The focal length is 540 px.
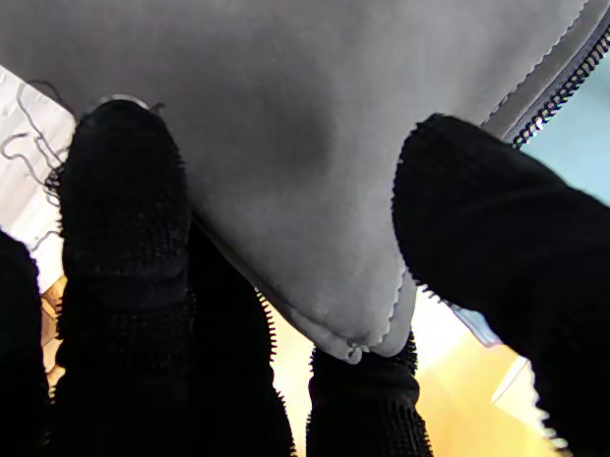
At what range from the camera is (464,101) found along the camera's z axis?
132mm

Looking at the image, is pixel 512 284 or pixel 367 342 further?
pixel 367 342

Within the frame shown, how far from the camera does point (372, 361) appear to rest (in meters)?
0.12

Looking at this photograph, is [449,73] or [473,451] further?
[473,451]

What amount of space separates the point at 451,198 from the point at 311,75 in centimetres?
5.2

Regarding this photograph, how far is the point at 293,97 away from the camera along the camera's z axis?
0.12 metres

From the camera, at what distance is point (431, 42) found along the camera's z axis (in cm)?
12.8

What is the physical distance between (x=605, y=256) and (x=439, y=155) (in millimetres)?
27

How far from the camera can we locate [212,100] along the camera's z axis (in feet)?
0.39

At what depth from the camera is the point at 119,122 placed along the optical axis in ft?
0.24

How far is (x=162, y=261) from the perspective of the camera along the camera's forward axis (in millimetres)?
75

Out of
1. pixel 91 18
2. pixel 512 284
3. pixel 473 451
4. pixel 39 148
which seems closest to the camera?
pixel 512 284

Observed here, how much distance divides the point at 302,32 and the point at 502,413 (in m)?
0.53

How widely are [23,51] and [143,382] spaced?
3.19 inches

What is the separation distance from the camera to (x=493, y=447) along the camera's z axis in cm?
54.7

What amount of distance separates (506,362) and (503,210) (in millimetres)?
546

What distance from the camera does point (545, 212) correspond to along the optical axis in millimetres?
73

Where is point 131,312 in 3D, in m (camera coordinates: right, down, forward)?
(-0.026, 0.012, 0.076)

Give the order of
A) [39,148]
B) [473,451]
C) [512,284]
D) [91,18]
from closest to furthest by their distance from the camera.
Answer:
[512,284] → [91,18] → [39,148] → [473,451]

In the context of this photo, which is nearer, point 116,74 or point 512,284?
point 512,284

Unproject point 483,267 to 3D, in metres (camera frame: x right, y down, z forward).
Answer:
(0.023, 0.005, 0.075)

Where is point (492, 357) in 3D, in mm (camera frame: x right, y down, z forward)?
(185, 130, 573)

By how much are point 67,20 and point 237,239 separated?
0.202ft
